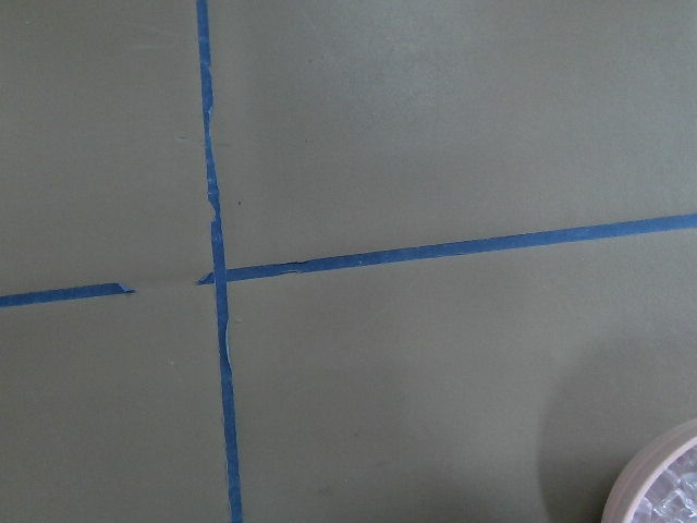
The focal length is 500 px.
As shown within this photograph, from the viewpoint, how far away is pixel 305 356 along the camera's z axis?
0.394 meters

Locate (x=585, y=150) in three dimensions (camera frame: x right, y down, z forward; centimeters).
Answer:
(17.9, -8.3, 38.3)

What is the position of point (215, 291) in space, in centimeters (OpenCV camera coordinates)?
(-10.9, 2.5, 40.6)

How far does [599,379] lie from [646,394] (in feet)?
0.110

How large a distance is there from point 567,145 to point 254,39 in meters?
0.268

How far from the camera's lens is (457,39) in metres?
0.402

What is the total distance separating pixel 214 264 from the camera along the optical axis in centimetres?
40.8

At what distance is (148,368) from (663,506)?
0.374 metres

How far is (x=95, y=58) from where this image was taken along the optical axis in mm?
437

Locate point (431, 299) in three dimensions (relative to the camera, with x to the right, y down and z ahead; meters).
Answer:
(0.063, 0.030, 0.387)

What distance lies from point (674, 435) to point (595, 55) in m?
0.278

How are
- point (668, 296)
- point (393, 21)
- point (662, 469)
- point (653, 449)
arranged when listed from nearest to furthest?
point (662, 469) → point (653, 449) → point (668, 296) → point (393, 21)

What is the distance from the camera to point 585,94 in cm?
38.7

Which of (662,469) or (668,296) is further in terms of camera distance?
(668,296)

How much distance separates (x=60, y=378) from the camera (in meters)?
0.414

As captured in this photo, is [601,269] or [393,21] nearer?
[601,269]

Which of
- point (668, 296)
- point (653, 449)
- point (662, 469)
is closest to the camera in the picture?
point (662, 469)

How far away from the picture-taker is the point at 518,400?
1.224 ft

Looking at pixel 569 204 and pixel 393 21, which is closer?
pixel 569 204

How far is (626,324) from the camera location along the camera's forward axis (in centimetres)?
36.9

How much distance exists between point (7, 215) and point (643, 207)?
20.38 inches

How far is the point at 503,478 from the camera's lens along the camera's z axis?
1.211 feet

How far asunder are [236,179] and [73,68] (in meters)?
0.182
